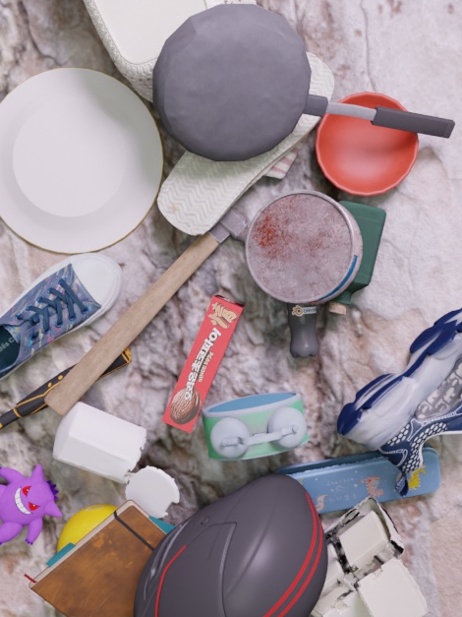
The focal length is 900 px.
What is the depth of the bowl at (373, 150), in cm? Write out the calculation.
Edges: (315, 144), (418, 144)
Actual span across the view: about 12.5 cm
Span in the image = 418 - 315 = 103 px
Distance = focal length * actual span / span in the image = 900 * 12.5 / 103 = 109.2 cm
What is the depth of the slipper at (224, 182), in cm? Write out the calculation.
Edges: (166, 221), (327, 67)
Actual span across the view: about 26.8 cm
Span in the image = sqrt((327 - 166)^2 + (221 - 67)^2) = 223 px
Distance = focal length * actual span / span in the image = 900 * 26.8 / 223 = 108.2 cm
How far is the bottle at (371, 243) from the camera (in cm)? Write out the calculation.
Edges: (345, 200), (335, 311)
Actual span across the view: about 13.5 cm
Span in the image = sqrt((345 - 335)^2 + (311 - 200)^2) = 111 px
Distance = focal length * actual span / span in the image = 900 * 13.5 / 111 = 109.5 cm
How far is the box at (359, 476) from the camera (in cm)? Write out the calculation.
Edges: (280, 473), (429, 446)
Actual span across the view: about 18.8 cm
Span in the image = sqrt((429 - 280)^2 + (473 - 446)^2) = 151 px
Distance = focal length * actual span / span in the image = 900 * 18.8 / 151 = 112.1 cm
